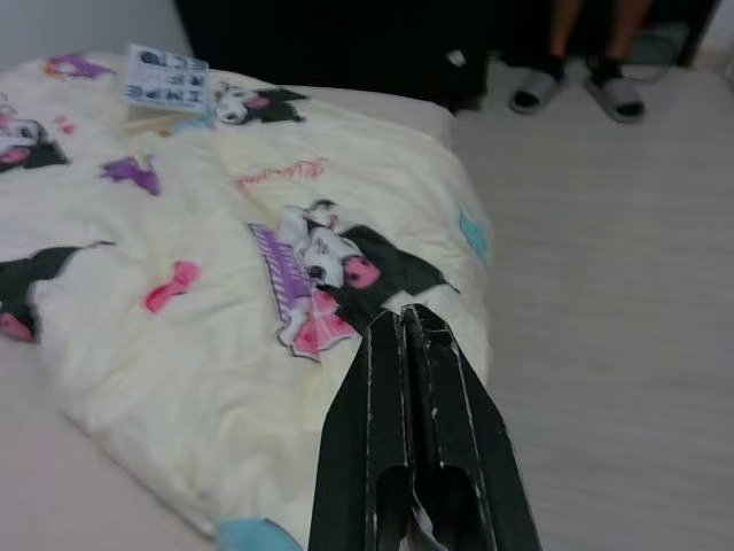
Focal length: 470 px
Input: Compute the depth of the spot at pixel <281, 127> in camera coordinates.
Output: 675 mm.
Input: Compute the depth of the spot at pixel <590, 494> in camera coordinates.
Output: 834 mm.
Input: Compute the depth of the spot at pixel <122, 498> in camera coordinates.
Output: 360 mm.
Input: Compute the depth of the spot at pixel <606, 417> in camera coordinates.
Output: 902 mm.
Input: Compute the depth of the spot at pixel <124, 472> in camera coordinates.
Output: 374 mm.
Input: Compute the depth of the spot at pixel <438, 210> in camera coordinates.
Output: 565 mm.
